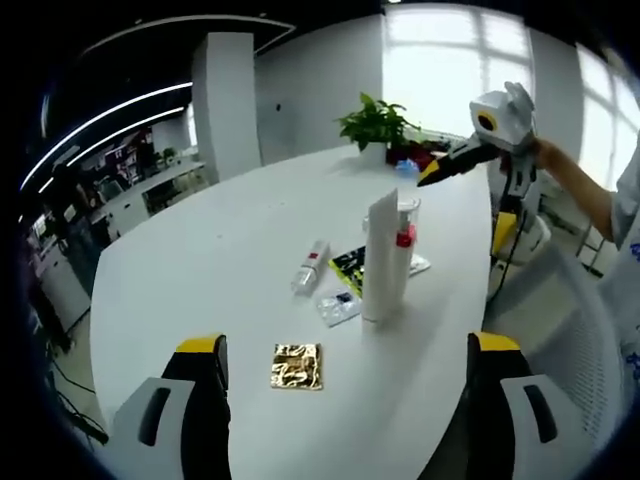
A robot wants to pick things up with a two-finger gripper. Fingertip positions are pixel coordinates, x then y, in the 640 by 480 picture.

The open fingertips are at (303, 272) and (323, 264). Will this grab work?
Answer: No

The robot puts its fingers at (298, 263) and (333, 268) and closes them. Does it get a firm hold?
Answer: Yes

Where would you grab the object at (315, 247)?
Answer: [[290, 276], [335, 260]]

